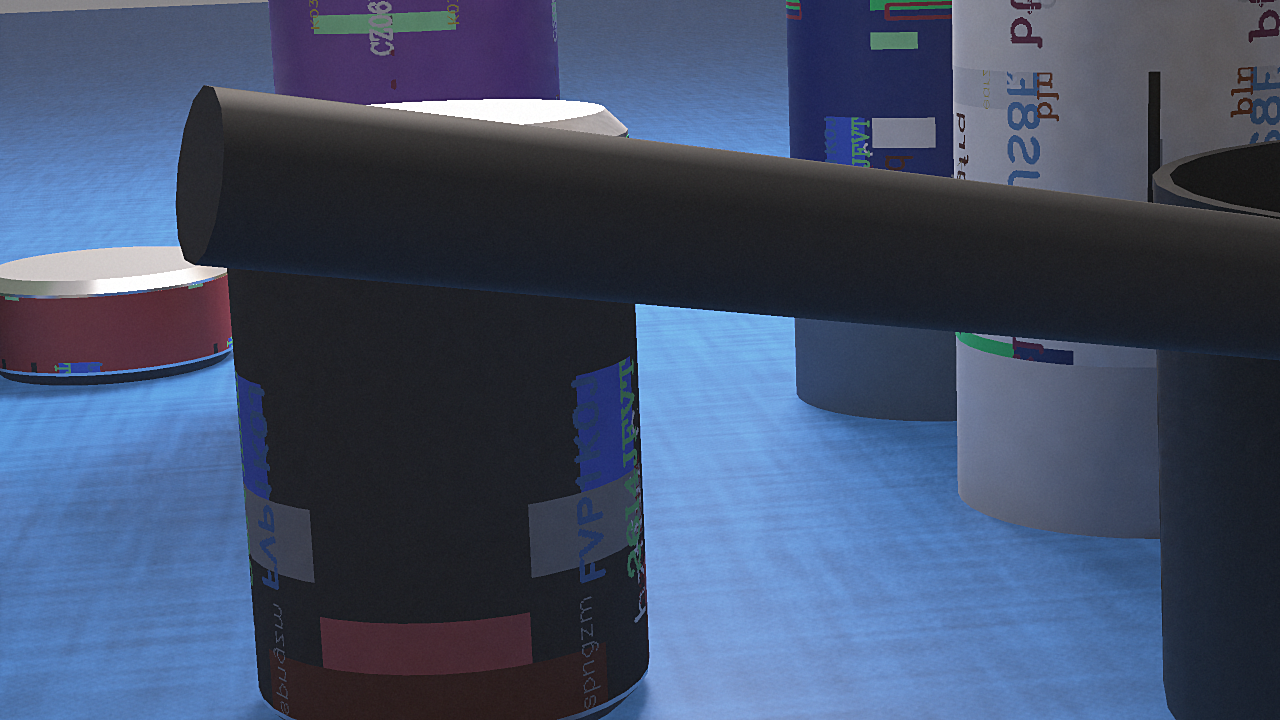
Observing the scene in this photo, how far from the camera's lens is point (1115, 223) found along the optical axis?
1.038 feet

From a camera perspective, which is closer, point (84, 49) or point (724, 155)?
point (724, 155)

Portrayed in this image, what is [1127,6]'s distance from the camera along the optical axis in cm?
48.3

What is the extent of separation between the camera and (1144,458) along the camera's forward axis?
502 millimetres

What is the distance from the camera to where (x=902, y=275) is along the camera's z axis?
0.299m

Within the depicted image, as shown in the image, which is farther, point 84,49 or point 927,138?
point 84,49

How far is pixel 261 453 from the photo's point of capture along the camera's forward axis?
39.1cm

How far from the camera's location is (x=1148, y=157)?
1.602 ft

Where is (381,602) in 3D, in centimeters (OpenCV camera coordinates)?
(-4.5, 4.2, 38.1)

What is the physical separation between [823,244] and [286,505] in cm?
13.4

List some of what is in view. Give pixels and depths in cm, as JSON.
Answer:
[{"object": "can", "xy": [111, 316], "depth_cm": 72.2}]

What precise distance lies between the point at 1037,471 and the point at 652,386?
7.87 inches

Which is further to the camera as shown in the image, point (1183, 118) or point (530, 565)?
point (1183, 118)

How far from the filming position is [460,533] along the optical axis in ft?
1.241

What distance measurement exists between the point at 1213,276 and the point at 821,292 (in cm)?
6.4

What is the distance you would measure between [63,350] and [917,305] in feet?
1.565

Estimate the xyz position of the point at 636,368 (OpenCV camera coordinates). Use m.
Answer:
(-0.001, 0.002, 0.407)

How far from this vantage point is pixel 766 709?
406 millimetres
